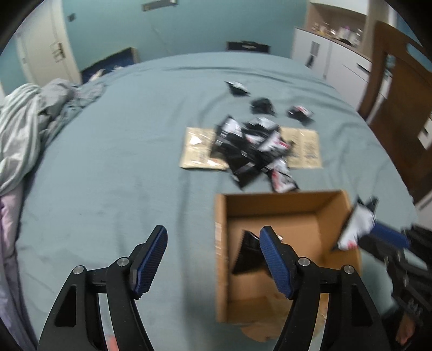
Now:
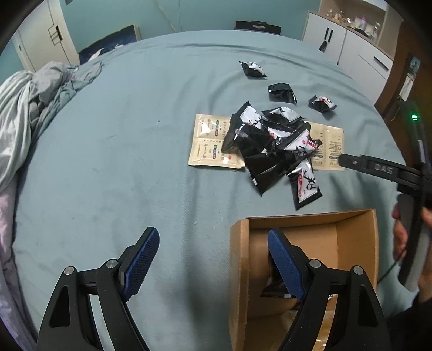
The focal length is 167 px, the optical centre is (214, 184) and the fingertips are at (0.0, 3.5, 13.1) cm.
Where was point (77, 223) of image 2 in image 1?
[81, 218]
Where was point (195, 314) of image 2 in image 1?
[185, 295]
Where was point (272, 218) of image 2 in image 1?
[247, 196]
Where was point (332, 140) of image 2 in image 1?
[306, 141]
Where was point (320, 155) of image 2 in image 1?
[295, 155]
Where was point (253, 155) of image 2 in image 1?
[233, 156]
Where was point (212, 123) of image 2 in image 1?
[201, 134]
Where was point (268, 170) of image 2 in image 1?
[245, 167]
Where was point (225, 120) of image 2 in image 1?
[212, 132]
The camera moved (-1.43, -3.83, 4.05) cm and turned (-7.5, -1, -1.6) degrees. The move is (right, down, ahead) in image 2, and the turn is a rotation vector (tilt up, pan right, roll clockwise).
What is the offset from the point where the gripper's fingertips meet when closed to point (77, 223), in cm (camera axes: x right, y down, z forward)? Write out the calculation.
Same point in image 1: (81, 218)
Lens distortion: too large to triangulate
Estimated depth ~ 19.2 cm
Right of the camera ~ -21.4 cm
Down from the camera ~ 6.2 cm
Offset = (right, down, depth) - fingertips = (-21.4, 6.2, 19.2) - (0.0, 3.5, 13.1) = (-21.4, 2.7, 6.1) cm
Would the fingertips close on that exact spot? no
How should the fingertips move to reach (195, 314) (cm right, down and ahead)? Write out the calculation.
Same point in image 1: (185, 295)
Lens distortion: too large to triangulate
Estimated depth ~ 15.3 cm
Right of the camera ~ -2.3 cm
Down from the camera ~ 15.5 cm
Offset = (right, down, depth) - fingertips = (-2.3, 15.5, 15.3) - (0.0, 3.5, 13.1) = (-2.3, 12.0, 2.2) cm
Would the fingertips close on that exact spot? no
